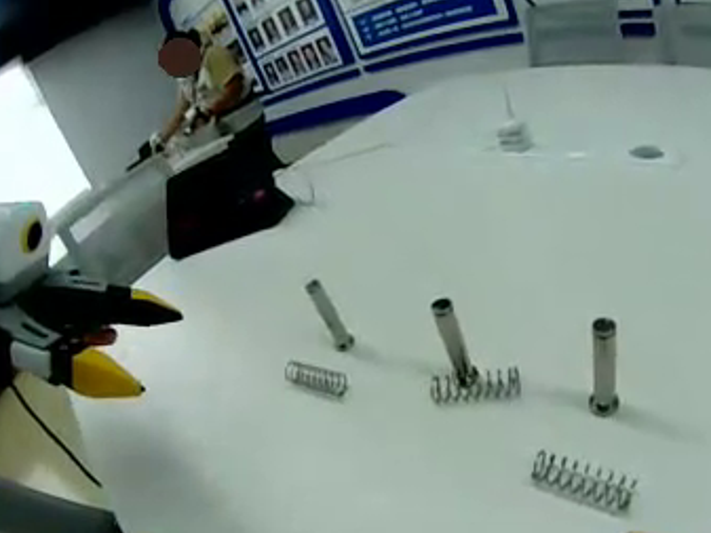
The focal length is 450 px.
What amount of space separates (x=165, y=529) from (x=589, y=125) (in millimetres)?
663

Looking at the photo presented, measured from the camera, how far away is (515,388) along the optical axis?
234 mm

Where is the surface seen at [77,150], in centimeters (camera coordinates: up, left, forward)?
(125.7, 276.9, 371.0)

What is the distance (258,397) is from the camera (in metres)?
0.321

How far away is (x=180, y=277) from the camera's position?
633 millimetres

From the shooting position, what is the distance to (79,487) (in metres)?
1.535

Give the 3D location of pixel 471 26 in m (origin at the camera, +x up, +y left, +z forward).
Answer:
(1.361, -0.599, 2.152)

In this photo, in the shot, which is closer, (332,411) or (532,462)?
(532,462)

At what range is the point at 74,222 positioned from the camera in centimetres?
124.8

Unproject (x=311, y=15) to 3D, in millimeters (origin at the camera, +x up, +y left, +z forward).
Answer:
(1814, 346, 2816)

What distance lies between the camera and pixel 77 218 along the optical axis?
125.5 centimetres

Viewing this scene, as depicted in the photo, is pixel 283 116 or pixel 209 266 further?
pixel 283 116

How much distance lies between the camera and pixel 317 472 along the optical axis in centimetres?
23.9

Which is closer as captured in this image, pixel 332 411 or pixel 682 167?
pixel 332 411

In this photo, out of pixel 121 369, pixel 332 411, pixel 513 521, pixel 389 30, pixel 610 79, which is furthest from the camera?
pixel 389 30

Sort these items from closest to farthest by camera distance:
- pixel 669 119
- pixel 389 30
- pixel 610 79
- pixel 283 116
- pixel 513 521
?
pixel 513 521 → pixel 669 119 → pixel 610 79 → pixel 389 30 → pixel 283 116

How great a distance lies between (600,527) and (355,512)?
0.125 meters

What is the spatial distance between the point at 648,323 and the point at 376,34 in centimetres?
282.4

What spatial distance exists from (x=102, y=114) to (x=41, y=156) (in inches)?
29.74

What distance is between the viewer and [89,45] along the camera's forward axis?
3.610 meters

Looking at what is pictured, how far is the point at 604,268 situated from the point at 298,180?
0.606m

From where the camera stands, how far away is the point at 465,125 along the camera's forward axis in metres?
0.713

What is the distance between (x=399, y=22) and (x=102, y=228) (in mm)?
2076
